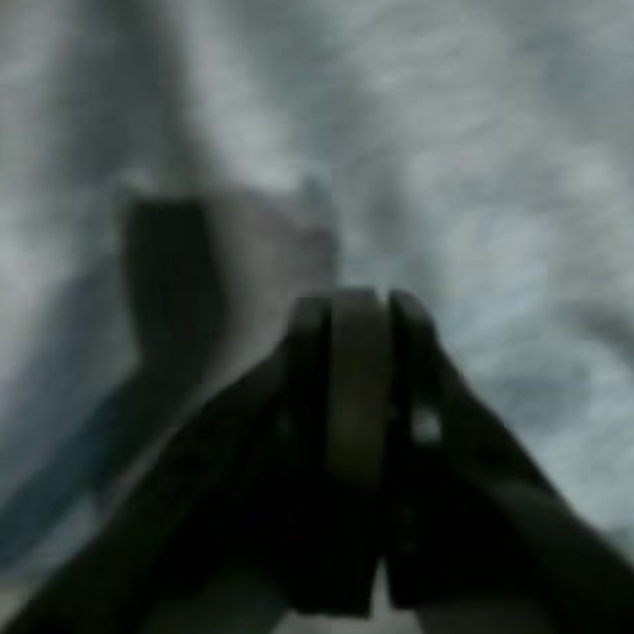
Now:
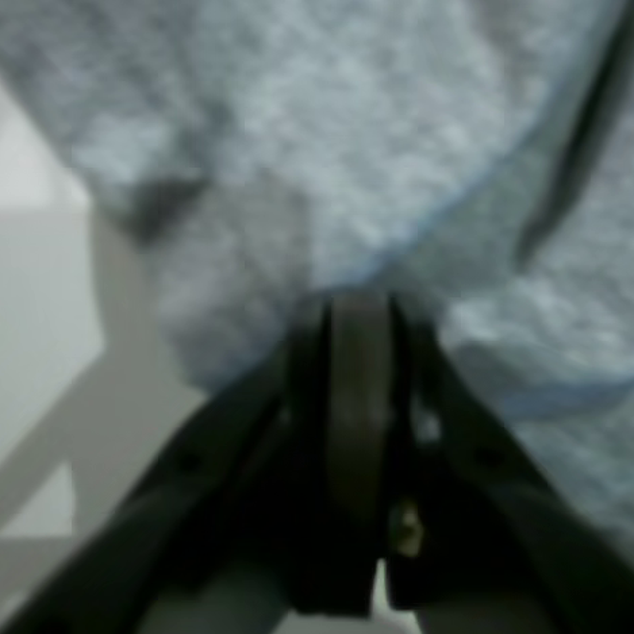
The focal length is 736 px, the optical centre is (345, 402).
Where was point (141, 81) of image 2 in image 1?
out of view
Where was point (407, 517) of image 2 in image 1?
on the gripper
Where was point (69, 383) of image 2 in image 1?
out of view
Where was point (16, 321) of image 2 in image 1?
out of view
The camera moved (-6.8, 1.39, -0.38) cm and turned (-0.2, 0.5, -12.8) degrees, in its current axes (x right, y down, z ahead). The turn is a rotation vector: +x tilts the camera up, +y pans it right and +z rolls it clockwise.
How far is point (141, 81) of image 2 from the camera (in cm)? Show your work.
Same point in image 1: out of view, so can't triangulate
Estimated depth ≈ 13.4 cm
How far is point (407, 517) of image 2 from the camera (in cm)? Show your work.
Same point in image 1: it moves with the camera, so can't triangulate
Estimated depth ≈ 10.0 cm
